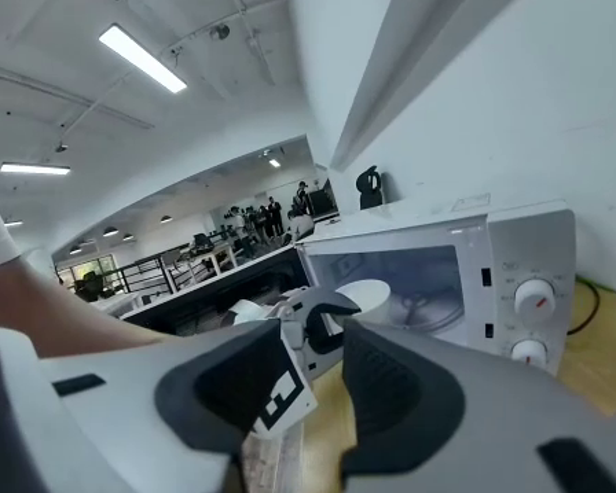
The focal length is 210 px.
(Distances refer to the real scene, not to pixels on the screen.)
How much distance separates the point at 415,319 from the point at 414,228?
238 mm

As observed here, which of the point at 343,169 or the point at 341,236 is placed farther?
the point at 343,169

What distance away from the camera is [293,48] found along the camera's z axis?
207.7cm

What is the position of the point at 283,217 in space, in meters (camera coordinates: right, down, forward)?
(-0.525, -0.623, 4.447)

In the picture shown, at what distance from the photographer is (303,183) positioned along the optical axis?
418.5 cm

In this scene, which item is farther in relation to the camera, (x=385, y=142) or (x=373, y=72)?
(x=385, y=142)

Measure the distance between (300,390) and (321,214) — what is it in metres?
3.801

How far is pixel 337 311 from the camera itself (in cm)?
26.4

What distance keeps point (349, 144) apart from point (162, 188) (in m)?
3.396

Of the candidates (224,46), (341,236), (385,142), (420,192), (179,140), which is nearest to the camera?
(341,236)

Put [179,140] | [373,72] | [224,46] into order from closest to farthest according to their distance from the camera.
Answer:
1. [373,72]
2. [224,46]
3. [179,140]

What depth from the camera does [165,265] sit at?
3704 millimetres

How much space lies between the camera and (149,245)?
4.419 meters

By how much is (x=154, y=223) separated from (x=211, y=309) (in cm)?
530.4

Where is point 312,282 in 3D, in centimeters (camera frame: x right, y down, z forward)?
(1.1, 7.9, 45.7)

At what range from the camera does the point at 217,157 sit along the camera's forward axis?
3.147m

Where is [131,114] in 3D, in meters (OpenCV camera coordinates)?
(-2.962, -2.089, 2.385)

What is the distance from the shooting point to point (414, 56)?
517mm

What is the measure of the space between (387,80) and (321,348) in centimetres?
106.8

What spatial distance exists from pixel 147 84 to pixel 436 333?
3.793 m

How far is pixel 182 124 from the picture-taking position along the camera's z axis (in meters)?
2.974

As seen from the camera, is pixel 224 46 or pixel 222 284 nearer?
pixel 222 284

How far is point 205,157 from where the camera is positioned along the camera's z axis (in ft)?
10.312
